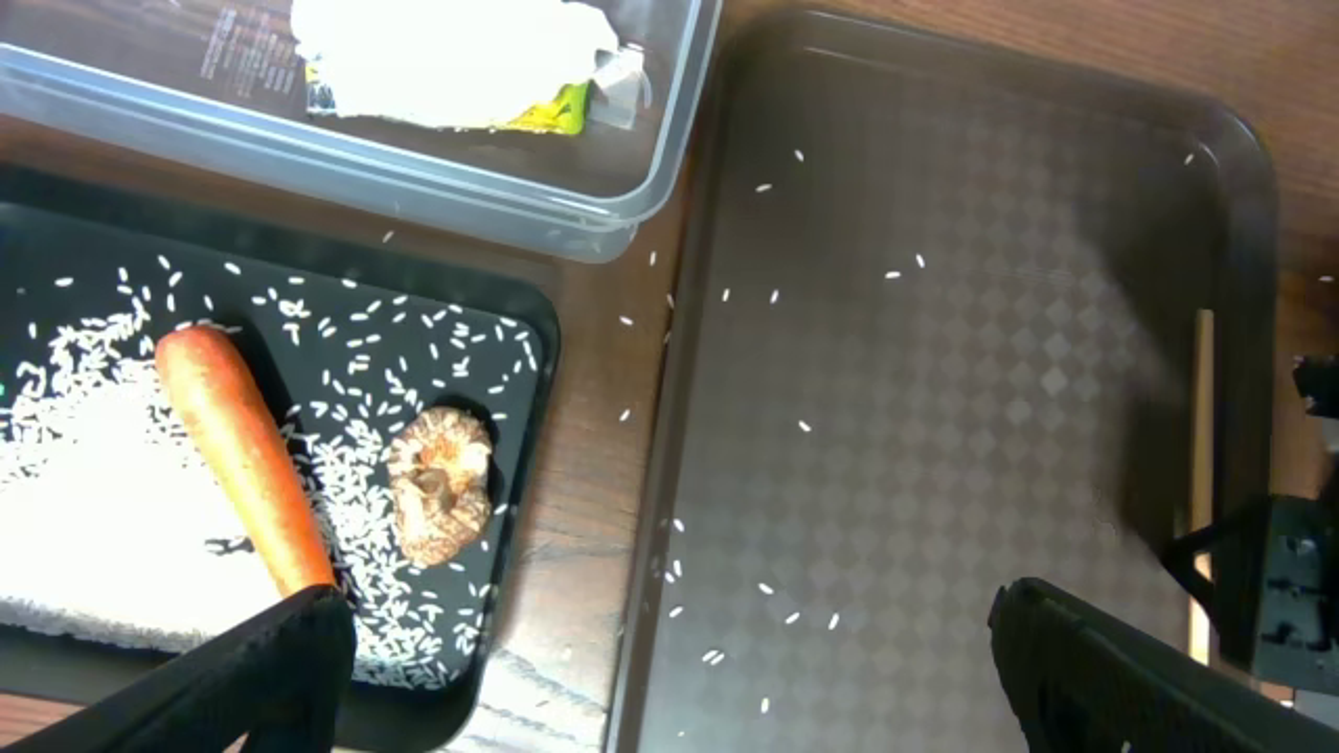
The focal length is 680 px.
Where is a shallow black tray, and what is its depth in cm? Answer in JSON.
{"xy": [978, 375], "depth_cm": 33.1}
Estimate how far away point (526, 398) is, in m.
0.304
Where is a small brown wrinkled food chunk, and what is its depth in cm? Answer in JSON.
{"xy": [440, 448], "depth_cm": 28.2}
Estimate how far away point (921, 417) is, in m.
0.325
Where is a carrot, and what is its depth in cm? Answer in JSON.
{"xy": [201, 367], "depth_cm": 26.5}
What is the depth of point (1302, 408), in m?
0.351
